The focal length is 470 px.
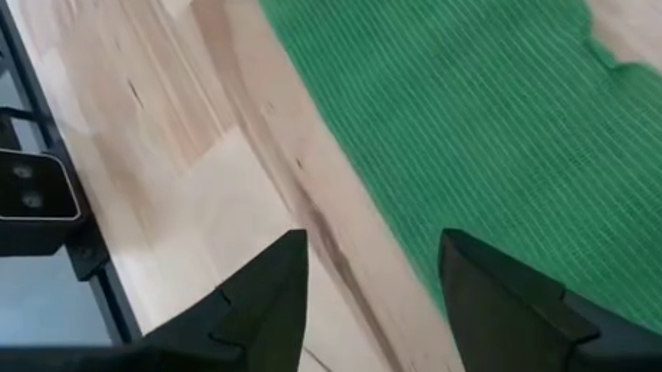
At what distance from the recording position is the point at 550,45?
6.24 inches

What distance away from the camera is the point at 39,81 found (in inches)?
11.04

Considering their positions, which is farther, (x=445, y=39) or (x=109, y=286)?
(x=109, y=286)

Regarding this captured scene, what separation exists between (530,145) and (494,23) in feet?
0.155

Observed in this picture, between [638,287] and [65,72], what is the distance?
297 millimetres

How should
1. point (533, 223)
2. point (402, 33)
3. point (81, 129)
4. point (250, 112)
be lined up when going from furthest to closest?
point (81, 129) > point (250, 112) > point (402, 33) > point (533, 223)

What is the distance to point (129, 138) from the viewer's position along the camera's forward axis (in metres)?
0.241

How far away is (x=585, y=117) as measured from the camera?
151mm

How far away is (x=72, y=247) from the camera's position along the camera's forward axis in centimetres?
24.6

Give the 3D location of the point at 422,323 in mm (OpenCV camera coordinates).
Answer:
(33, 49, 167)

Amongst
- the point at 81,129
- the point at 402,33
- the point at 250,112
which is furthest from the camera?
the point at 81,129

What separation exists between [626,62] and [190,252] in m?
0.188

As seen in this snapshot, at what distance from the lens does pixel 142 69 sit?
0.799 ft

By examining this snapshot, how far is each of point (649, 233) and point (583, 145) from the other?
0.107ft

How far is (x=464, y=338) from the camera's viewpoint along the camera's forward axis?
0.091 metres

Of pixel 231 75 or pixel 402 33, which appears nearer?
pixel 402 33

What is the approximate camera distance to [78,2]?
274 millimetres

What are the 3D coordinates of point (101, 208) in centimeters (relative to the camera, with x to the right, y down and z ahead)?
(-12.0, 1.2, 24.4)

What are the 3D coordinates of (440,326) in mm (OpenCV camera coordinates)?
(38, 49, 164)

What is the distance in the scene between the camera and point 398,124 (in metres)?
0.179

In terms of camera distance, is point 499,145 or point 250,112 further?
point 250,112

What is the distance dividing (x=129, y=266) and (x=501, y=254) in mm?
196

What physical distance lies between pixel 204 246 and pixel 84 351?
0.596ft
